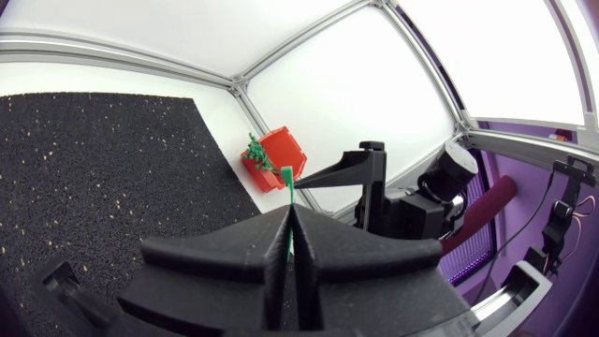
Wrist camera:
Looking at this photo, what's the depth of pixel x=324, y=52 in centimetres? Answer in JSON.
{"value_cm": 79.4}
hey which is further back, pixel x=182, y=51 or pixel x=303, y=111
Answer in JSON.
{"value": "pixel x=303, y=111"}
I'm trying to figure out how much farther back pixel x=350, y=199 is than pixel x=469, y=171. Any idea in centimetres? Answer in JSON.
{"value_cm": 70.4}
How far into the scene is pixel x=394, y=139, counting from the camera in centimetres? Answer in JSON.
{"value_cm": 79.5}
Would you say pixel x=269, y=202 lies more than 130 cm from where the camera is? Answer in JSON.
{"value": false}
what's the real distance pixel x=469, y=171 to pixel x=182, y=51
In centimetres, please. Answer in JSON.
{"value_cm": 65.4}
